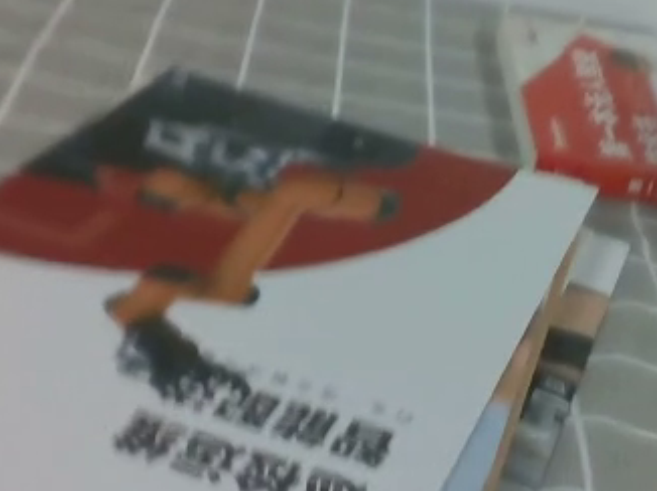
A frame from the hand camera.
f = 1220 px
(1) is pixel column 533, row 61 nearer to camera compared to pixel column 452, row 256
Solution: no
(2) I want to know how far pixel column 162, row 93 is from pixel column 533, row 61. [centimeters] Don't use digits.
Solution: twenty-one centimetres
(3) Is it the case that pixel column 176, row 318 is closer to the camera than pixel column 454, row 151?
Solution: yes
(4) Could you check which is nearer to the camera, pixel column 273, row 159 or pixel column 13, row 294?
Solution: pixel column 13, row 294
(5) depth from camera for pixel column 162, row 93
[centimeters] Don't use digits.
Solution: fifty-nine centimetres
